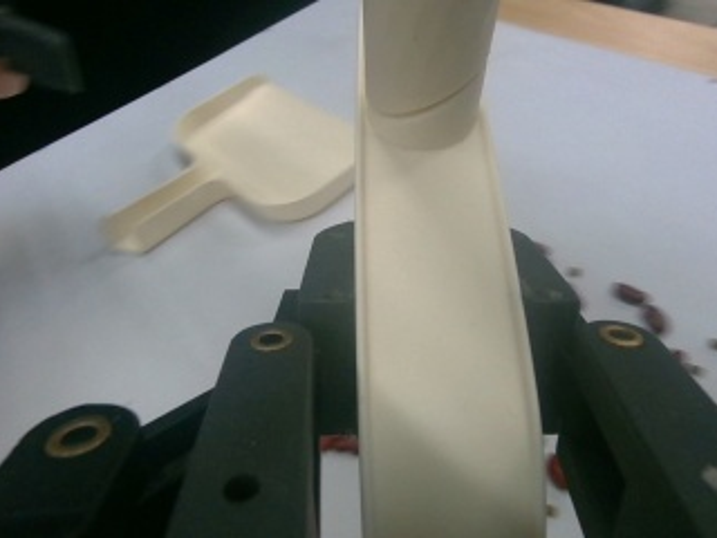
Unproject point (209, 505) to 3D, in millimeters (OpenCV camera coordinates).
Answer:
(-14, 23, 47)

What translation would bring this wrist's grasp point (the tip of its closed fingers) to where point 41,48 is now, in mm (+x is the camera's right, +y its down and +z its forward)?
(-155, -105, 111)

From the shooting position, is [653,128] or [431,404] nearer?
[431,404]

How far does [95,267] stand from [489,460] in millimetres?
330

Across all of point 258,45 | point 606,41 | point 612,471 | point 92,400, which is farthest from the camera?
point 258,45

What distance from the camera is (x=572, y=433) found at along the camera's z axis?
75 mm

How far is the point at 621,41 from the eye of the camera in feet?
1.287

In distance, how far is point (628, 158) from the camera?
0.943 feet

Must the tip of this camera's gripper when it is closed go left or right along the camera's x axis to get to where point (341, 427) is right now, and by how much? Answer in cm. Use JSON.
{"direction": "left", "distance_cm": 1.7}

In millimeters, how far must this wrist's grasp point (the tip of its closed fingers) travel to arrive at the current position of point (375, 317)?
38

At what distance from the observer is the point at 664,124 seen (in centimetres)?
29.9

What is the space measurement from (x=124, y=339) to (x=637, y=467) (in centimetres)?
28.6

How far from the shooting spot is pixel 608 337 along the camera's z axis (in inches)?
2.81

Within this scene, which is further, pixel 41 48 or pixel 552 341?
pixel 41 48

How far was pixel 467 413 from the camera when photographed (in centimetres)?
6.8

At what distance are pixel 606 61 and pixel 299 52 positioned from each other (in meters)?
0.273

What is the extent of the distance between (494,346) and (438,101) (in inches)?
1.68

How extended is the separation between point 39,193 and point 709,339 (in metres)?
0.469

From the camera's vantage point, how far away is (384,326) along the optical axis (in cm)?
7.5

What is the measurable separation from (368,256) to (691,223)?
0.241 metres

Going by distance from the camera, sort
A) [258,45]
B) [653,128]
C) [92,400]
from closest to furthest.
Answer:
1. [92,400]
2. [653,128]
3. [258,45]

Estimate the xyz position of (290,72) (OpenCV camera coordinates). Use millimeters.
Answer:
(-62, -179, 447)

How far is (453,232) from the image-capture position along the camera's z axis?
0.082 metres

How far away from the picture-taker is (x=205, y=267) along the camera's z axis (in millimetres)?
309

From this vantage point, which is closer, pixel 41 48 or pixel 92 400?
pixel 41 48

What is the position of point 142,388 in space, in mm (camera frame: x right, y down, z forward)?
(-113, 63, 261)

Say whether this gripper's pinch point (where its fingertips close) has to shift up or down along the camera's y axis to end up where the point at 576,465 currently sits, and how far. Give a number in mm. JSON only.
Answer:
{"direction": "down", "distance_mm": 23}
